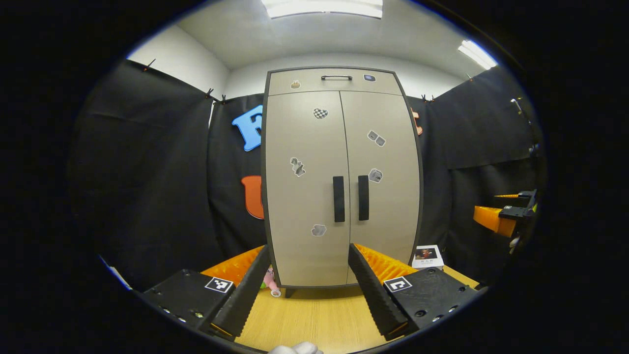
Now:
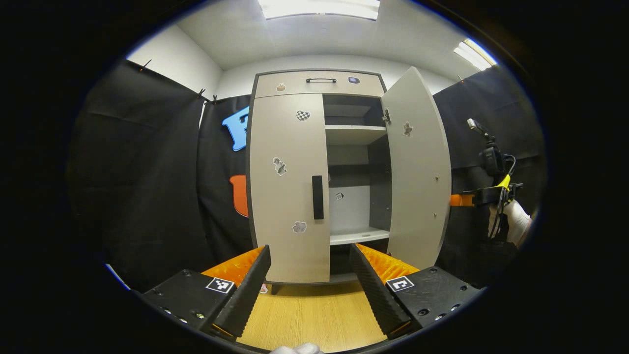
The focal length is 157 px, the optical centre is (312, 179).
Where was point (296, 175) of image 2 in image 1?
[315, 176]
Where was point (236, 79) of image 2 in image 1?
[244, 79]
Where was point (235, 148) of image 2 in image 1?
[246, 148]
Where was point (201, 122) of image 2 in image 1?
[211, 122]
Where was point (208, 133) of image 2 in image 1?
[217, 133]
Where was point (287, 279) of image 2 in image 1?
[301, 282]
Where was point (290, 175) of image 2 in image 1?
[308, 176]
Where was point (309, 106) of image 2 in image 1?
[326, 104]
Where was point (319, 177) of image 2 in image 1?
[340, 178]
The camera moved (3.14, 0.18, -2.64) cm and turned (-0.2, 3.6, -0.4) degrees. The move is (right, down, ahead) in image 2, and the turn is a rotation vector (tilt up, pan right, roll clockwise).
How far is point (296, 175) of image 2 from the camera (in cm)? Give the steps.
In image 1: (315, 176)
Lens distortion: small
Without the rotation = (315, 176) rotated by (0.2, -3.6, 0.4) degrees = (305, 175)
Parallax in x = 305 - 296 = 9 px, too small to triangulate
Estimated depth ≈ 50.4 cm
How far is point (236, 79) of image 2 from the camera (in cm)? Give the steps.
In image 1: (244, 79)
Lens distortion: too large to triangulate
Estimated depth ≈ 131.0 cm
